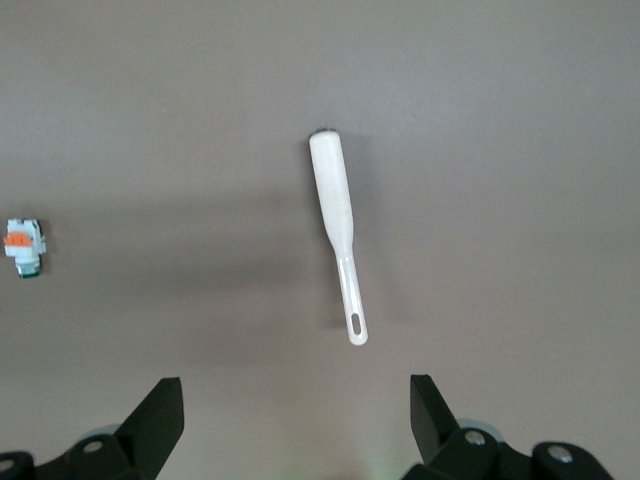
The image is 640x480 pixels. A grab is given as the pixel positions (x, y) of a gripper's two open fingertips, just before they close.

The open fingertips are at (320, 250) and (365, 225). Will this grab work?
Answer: Yes

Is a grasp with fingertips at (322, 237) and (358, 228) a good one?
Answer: Yes

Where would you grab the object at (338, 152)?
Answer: [[320, 236], [359, 229]]

